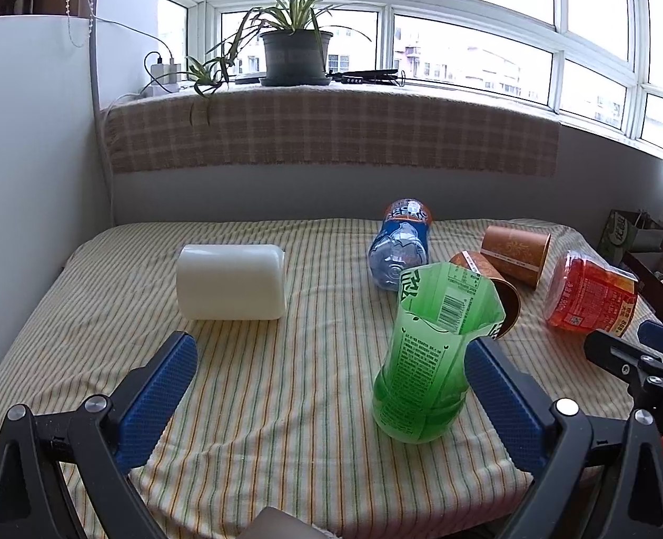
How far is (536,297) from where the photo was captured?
1.100 feet

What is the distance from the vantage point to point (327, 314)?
0.318m

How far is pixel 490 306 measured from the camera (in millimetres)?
154

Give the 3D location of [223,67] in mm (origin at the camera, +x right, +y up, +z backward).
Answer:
(-163, 301, -401)

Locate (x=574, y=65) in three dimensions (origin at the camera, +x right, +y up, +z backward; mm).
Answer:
(1229, 986, -1027)

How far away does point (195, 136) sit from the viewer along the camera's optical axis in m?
0.492

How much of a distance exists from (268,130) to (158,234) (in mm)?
247

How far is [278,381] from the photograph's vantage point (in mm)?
246

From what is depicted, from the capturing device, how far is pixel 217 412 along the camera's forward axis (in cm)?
21.9

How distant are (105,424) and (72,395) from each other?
237 mm

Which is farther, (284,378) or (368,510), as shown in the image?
(284,378)

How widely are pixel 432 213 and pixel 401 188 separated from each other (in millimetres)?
82

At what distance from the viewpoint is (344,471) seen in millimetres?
185

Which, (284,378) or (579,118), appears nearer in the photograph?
(284,378)

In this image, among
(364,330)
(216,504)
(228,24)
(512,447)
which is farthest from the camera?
(228,24)

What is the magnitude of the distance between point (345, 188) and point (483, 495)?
1.659 feet

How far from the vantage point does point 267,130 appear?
500 millimetres

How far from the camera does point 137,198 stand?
1.778 ft

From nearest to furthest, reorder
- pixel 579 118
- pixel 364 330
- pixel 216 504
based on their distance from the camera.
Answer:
pixel 216 504
pixel 364 330
pixel 579 118

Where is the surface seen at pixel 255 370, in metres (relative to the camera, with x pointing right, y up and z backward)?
(-0.062, -0.084, -0.255)

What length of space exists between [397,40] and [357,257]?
1.114 m

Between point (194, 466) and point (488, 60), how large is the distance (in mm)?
1579

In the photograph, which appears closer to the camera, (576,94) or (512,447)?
(512,447)
